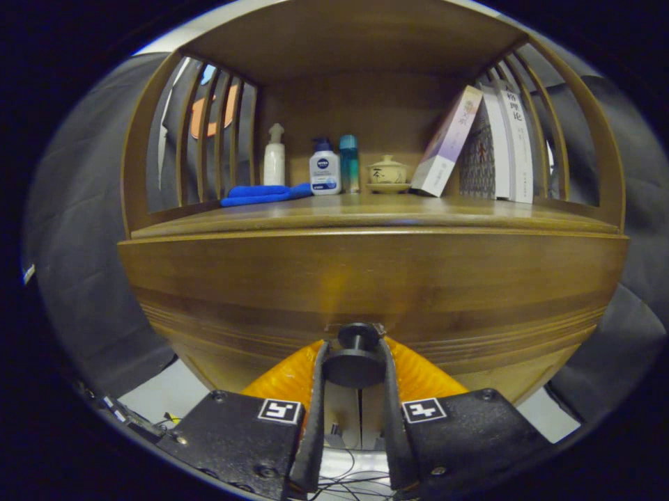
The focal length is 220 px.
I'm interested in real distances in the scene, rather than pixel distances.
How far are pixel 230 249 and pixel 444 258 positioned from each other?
0.136 meters

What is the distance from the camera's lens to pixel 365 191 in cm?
42.7

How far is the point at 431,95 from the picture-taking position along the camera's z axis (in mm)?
338

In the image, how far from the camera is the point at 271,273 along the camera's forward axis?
0.142 meters

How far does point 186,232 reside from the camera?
15.7 cm

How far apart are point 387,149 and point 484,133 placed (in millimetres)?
210

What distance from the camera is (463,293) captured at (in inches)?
4.82

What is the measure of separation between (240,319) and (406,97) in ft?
1.747

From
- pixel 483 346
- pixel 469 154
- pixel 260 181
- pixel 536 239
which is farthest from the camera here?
pixel 260 181

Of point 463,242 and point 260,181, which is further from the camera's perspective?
point 260,181

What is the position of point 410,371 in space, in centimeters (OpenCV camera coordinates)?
(3.8, 7.3, 9.6)

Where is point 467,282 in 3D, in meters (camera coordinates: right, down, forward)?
(0.082, 0.023, 0.120)

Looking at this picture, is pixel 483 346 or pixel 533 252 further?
pixel 483 346

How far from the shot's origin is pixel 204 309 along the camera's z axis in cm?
16.8

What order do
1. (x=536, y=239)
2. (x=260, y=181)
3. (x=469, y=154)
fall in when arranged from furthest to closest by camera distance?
(x=260, y=181) → (x=469, y=154) → (x=536, y=239)

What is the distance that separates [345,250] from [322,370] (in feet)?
0.260

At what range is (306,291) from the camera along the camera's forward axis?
141 mm

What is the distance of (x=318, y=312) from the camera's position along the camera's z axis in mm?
144

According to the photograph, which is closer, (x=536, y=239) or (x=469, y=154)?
(x=536, y=239)

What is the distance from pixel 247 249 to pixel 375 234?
0.082 metres

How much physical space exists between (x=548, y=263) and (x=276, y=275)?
191 mm

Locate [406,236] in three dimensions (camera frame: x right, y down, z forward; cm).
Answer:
(3.9, -0.9, 11.7)

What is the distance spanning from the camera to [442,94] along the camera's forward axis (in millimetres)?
330
